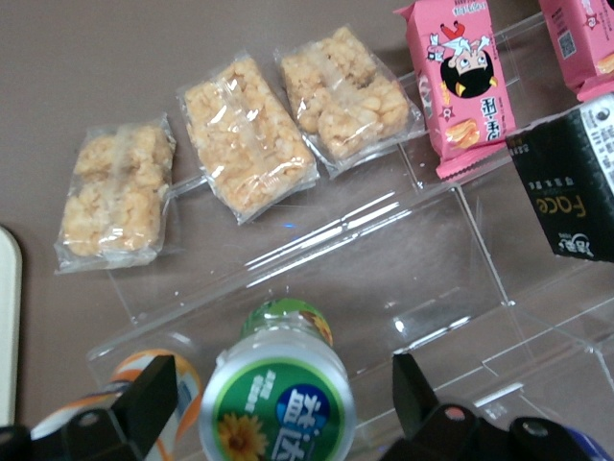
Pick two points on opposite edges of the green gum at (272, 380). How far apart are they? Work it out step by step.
Real size: about 4.8 cm
Endpoints: (209, 380), (347, 380)
Size in the image = 347 - 209 = 138 px
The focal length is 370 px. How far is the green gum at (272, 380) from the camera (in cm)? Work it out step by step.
Depth = focal length * real size / size in the image = 370 * 4.8 / 138 = 12.9 cm
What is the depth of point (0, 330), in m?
0.289
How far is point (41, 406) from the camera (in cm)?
29.3
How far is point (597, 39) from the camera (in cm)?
23.3
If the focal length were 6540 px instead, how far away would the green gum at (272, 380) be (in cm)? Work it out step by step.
Depth = focal length * real size / size in the image = 6540 * 4.8 / 138 = 227.5 cm
